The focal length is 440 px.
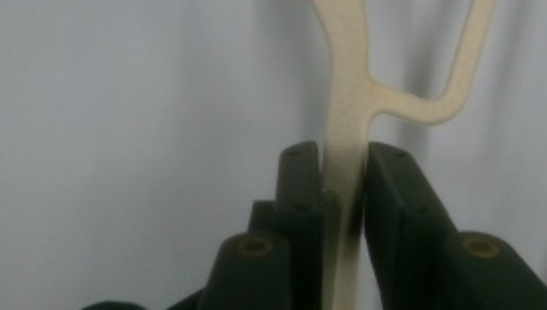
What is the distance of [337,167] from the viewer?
3.66 inches

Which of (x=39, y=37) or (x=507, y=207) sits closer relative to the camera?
(x=507, y=207)

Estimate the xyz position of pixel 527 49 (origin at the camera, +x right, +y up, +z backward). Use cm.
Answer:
(8.0, 3.3, -13.1)

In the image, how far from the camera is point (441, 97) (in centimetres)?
12.5

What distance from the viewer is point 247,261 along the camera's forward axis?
65 mm

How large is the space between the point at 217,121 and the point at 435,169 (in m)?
0.07

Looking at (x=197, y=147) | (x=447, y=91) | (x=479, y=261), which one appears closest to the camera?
(x=479, y=261)

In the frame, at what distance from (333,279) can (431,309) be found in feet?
0.08

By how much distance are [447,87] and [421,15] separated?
0.091 feet

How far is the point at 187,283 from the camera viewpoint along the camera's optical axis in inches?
5.81

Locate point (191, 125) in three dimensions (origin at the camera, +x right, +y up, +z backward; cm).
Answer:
(-2.8, 1.0, -15.2)

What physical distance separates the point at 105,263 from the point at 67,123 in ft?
0.17

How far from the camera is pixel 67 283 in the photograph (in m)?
0.16

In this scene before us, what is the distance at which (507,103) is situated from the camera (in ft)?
0.43

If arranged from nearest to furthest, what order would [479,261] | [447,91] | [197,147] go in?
[479,261] → [447,91] → [197,147]

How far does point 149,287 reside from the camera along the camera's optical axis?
0.493 feet

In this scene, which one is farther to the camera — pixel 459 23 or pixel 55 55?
pixel 55 55

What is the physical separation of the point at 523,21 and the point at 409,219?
9.9cm

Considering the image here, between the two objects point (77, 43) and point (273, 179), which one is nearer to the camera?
point (273, 179)

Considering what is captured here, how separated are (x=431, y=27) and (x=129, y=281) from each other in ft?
0.43

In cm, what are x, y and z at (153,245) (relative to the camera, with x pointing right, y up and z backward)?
(-4.0, -3.1, -15.1)

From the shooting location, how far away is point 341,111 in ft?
0.31

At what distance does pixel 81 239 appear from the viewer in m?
0.16
